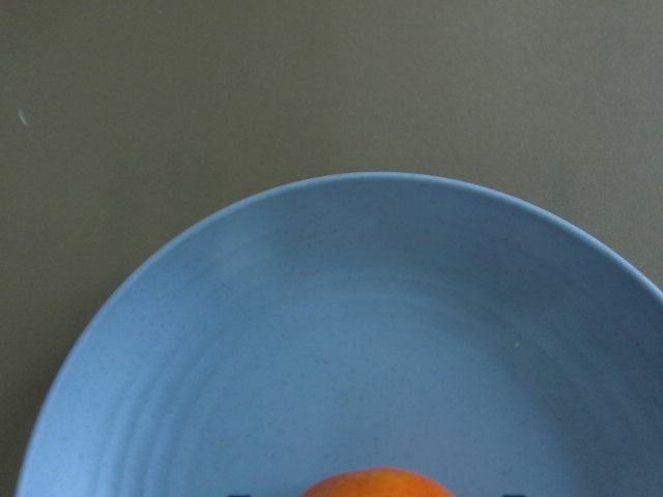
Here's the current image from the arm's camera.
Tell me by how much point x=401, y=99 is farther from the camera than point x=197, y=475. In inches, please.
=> 1in.
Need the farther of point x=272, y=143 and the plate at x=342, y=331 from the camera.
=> Point x=272, y=143 is the farther one.
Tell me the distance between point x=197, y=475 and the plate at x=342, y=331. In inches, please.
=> Best guess: 3in.
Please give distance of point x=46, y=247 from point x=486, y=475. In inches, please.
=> 8in
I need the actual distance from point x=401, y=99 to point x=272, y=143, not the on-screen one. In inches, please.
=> About 2in, straight-line.
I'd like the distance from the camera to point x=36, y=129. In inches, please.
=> The depth is 9in.
